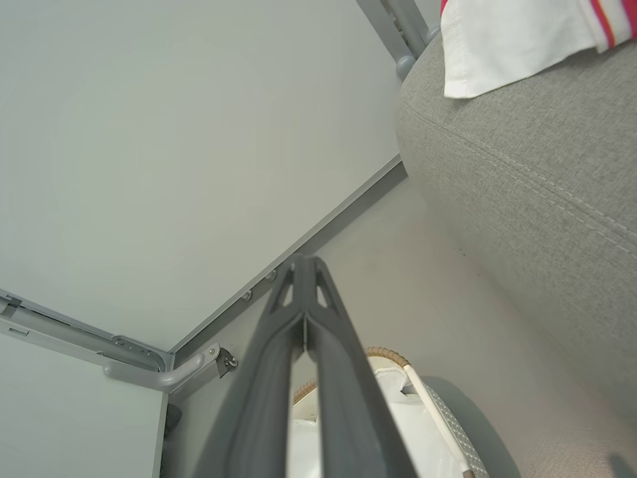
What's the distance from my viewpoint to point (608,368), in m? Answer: 0.212 meters
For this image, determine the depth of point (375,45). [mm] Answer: 586 millimeters
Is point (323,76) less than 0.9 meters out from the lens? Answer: yes
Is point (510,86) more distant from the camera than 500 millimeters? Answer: no
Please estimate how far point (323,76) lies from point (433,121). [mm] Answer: 356 millimeters
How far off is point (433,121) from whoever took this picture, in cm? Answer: 31.1 centimeters
